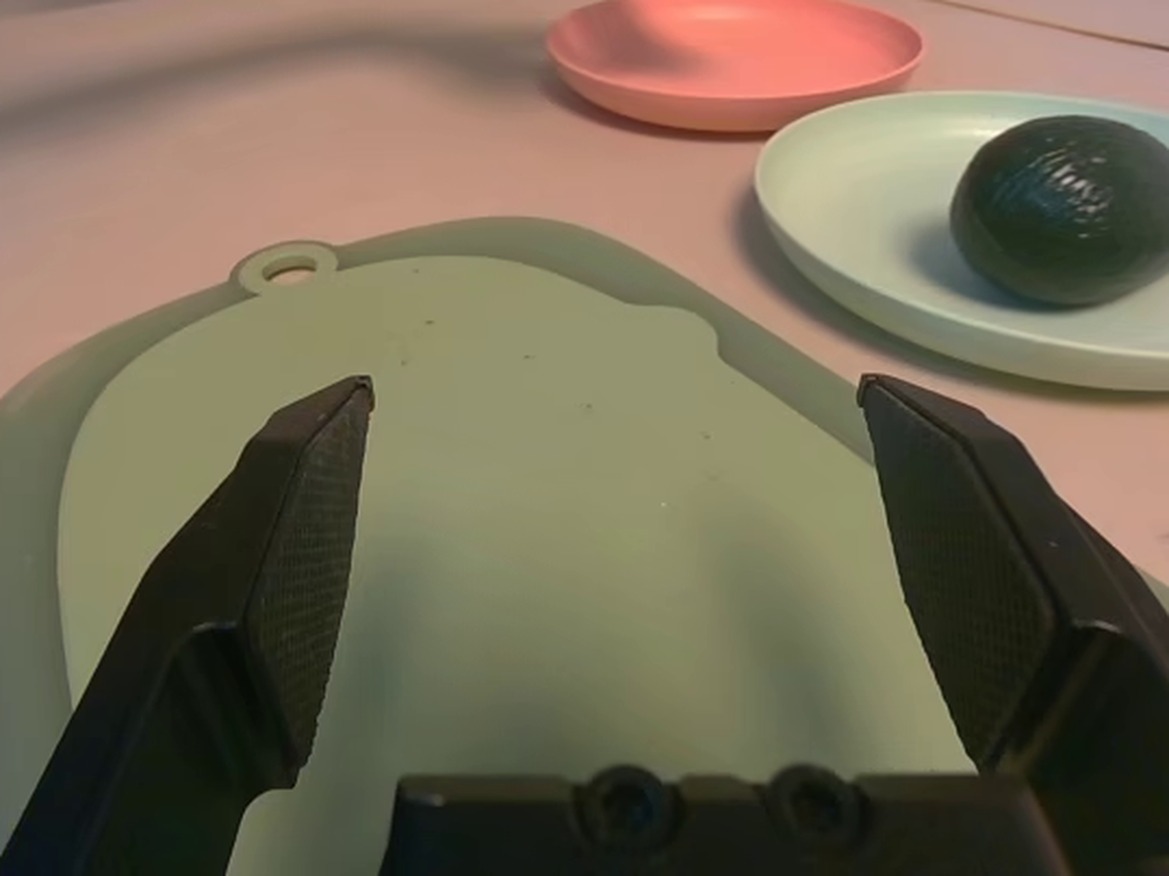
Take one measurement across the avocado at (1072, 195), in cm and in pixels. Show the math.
Real size: about 5.3 cm
Opposite edges: (1034, 119), (1123, 296)
Size in the image = sqrt((1123 - 1034)^2 + (296 - 119)^2) = 198 px
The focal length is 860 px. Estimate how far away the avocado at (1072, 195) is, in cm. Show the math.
Distance = focal length * real size / size in the image = 860 * 5.3 / 198 = 23.0 cm
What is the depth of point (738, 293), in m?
0.26
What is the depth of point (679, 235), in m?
0.29
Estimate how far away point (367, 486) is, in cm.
19.6
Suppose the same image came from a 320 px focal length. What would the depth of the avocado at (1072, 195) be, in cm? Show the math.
Distance = focal length * real size / size in the image = 320 * 5.3 / 198 = 8.6 cm
